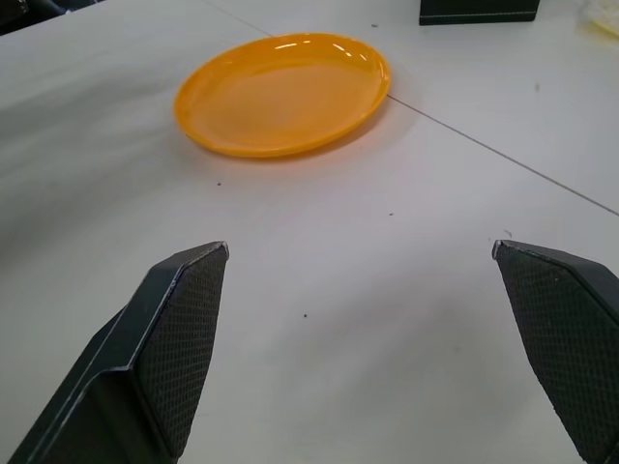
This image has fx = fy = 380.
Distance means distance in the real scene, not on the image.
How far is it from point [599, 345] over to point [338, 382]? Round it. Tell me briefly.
Roughly 12 centimeters in a straight line.
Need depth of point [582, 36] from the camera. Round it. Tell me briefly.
Roughly 39 centimeters.
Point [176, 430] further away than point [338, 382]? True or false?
false
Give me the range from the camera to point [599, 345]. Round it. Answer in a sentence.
Its depth is about 7 centimeters.
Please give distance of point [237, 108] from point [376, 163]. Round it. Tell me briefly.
Just about 16 centimeters.
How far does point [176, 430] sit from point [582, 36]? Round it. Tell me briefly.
Close to 51 centimeters.
